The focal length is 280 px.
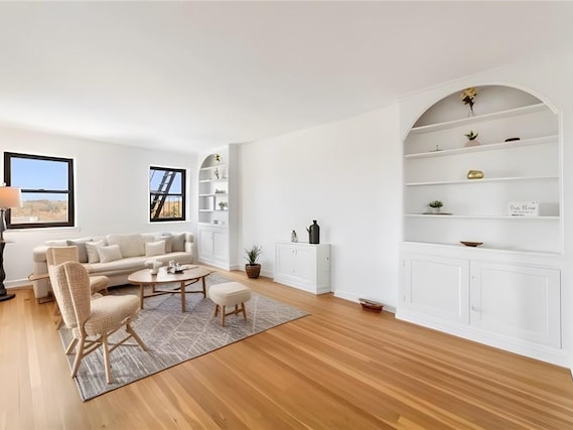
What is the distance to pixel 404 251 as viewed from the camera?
11.4 feet

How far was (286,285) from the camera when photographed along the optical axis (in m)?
5.00

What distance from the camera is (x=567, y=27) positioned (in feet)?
7.17

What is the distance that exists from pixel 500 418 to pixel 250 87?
351cm

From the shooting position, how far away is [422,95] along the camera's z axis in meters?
3.32

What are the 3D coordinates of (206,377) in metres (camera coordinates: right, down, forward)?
(-0.65, 1.32, 2.26)

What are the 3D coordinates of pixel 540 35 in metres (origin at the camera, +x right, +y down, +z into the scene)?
(1.97, -1.40, 2.28)

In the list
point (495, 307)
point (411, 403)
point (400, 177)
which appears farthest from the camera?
point (400, 177)

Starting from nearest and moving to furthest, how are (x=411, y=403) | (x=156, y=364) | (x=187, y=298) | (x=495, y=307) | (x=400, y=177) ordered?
(x=411, y=403) → (x=156, y=364) → (x=495, y=307) → (x=400, y=177) → (x=187, y=298)

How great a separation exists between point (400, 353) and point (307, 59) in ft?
9.36

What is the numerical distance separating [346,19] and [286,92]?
1357 mm

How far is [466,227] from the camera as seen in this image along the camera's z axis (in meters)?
3.30

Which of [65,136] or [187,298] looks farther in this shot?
[65,136]

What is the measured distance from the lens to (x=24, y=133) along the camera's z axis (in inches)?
182

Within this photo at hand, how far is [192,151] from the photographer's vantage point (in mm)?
6751

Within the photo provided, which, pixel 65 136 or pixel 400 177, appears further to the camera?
pixel 65 136

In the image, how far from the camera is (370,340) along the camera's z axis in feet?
9.67

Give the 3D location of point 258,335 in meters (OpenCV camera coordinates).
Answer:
(-0.31, 1.31, 3.02)

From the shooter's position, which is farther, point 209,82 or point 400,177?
point 400,177

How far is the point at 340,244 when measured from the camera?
4470 mm

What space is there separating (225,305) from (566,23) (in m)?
3.84

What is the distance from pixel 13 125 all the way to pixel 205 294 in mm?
4121

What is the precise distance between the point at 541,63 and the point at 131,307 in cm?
434
